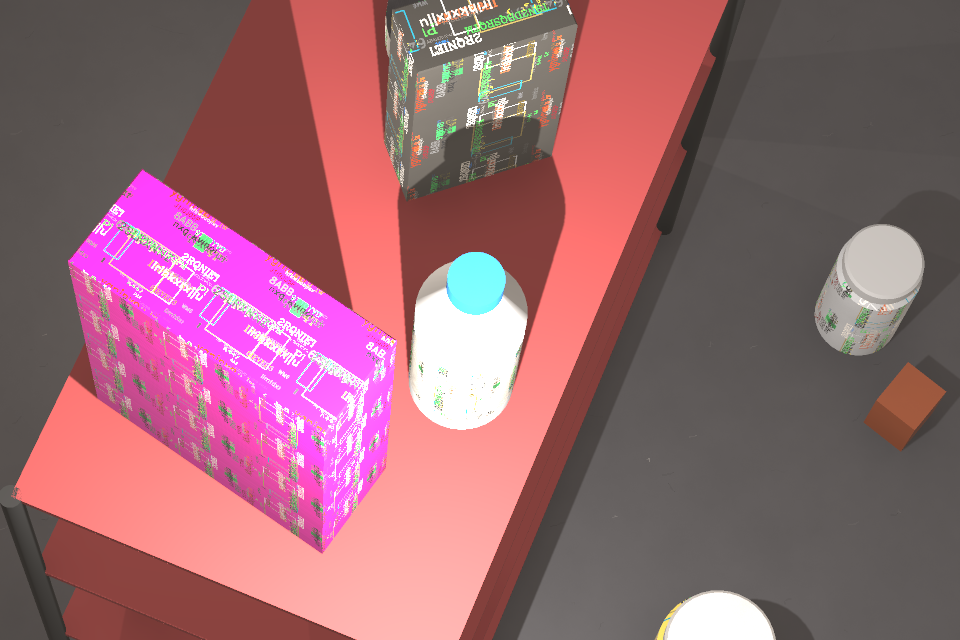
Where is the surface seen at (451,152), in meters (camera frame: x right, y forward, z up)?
(-0.016, 1.643, 0.094)

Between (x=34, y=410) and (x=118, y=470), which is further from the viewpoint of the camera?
(x=34, y=410)

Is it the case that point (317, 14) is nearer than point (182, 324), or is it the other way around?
point (182, 324)

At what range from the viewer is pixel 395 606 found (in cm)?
160.9

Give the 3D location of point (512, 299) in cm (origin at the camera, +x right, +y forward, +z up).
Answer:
(1.7, 153.5, 1.1)

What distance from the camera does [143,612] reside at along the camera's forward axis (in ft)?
5.772

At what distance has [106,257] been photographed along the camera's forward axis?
1.436 metres

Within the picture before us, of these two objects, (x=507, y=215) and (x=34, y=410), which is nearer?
(x=507, y=215)

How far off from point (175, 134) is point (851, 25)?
52.8 centimetres

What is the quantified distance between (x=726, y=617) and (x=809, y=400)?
10.03 inches

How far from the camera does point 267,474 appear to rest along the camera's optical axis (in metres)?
1.544

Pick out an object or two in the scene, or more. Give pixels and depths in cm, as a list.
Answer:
- box (474,88): 156.8 cm
- jar (869,289): 206.3 cm

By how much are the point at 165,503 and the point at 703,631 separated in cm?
48.1

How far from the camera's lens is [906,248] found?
207.5cm

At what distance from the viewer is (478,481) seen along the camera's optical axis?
1636 mm

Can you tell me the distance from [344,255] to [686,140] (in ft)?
1.414

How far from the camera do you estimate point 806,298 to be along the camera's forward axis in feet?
7.186

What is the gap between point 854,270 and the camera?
206.8cm
